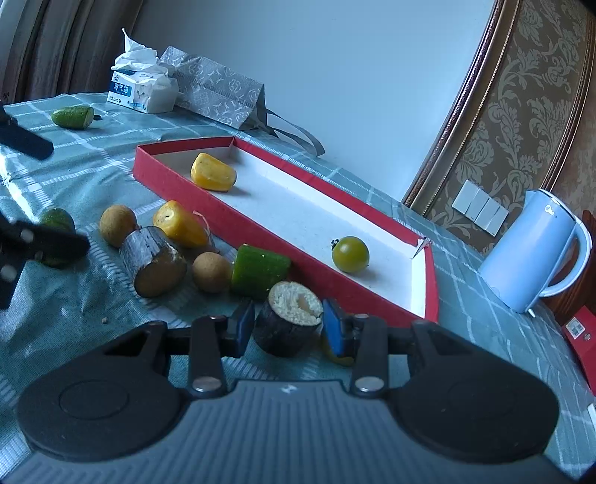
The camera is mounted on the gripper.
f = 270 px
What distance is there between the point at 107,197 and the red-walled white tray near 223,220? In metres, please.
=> 0.112
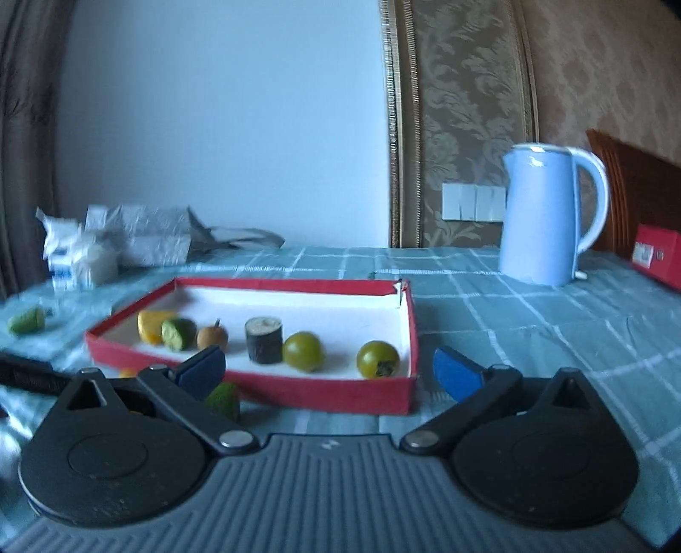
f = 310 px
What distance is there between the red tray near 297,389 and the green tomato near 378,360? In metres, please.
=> 0.067
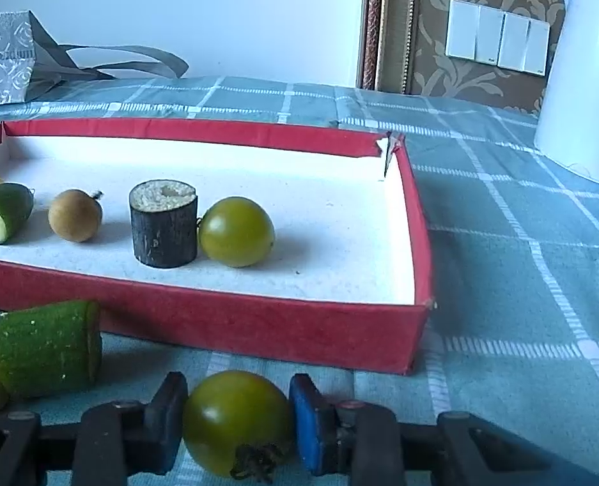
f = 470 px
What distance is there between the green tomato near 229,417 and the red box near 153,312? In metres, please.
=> 0.072
